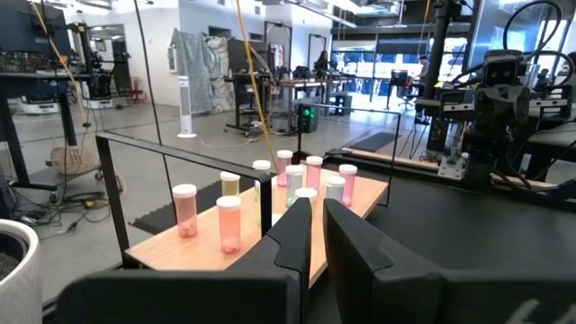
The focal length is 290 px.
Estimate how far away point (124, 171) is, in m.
2.983
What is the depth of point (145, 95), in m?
5.263
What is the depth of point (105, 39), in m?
4.918
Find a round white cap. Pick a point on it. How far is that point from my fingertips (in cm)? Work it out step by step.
Where the fingertips would meet: pixel (317, 216), depth ≈ 11.0 cm
Round white cap: pixel (184, 190), depth ≈ 34.3 cm
Forward = object depth − fingertip depth = 34.3 − 11.0 = 23.3 cm
Right of the fingertips ≈ -13.4 cm
Down from the fingertips ≈ 1.1 cm
Straight-line distance = √(forward² + right² + down²) = √(23.3² + (-13.4)² + 1.1²) = 26.9 cm
